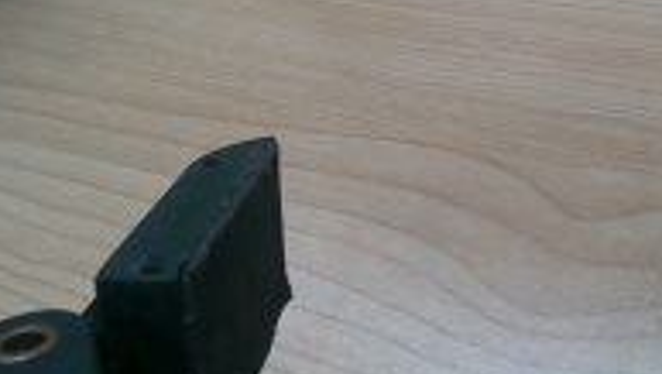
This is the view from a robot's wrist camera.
Input: Depth-wise, the spot at [475, 331] or the spot at [416, 73]: which comes first?
Output: the spot at [475, 331]
Input: Between the spot at [523, 368] and the spot at [56, 84], how much farther out is the latter? Use cm. Round it.
Output: 12 centimetres
Input: What's the z-distance of the spot at [406, 235] from the camera? Use cm. Round it.
Output: 18 centimetres
Input: Does the gap between the lens and the spot at [615, 197] exceed 8 centimetres?
Output: yes
